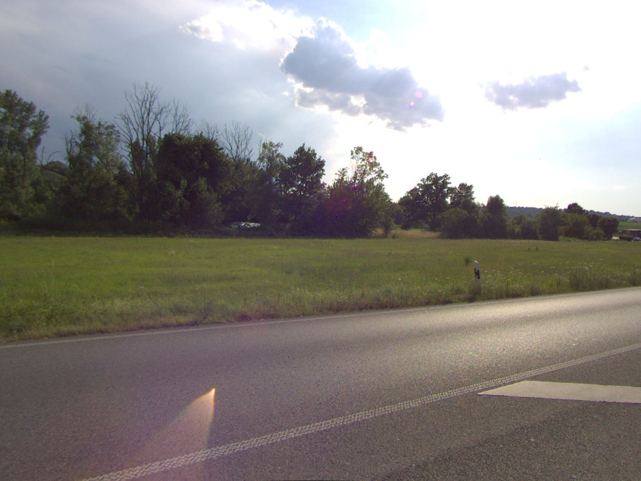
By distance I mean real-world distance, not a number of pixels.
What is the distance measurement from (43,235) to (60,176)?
957 centimetres

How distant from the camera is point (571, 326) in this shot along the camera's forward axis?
7.25 meters

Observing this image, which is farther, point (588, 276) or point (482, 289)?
point (588, 276)

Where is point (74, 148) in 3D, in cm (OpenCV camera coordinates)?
(-2324, -832, 3699)

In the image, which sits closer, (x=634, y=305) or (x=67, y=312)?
(x=67, y=312)

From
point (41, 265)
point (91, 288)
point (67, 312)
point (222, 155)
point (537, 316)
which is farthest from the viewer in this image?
point (222, 155)

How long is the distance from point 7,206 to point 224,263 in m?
31.9

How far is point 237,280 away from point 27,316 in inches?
258

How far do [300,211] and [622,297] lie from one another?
43.9 m

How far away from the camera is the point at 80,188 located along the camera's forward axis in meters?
40.1

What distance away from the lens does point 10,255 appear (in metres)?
18.6

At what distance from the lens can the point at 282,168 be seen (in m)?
58.3

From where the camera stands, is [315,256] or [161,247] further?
[161,247]

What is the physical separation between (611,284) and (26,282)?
19.6 metres

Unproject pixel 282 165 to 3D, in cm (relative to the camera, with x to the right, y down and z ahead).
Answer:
(-595, -1119, 6101)

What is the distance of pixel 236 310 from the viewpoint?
24.4 feet

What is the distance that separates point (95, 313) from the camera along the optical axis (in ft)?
22.1

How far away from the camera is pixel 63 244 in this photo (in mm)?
24978

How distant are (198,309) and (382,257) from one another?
1568cm

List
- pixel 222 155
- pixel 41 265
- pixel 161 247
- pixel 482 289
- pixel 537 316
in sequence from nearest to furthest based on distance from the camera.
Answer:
pixel 537 316 → pixel 482 289 → pixel 41 265 → pixel 161 247 → pixel 222 155

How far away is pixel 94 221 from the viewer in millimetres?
36899

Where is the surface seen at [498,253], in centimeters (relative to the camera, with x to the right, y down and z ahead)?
(1180, 82, 2623)

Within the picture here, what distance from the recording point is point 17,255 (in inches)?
738
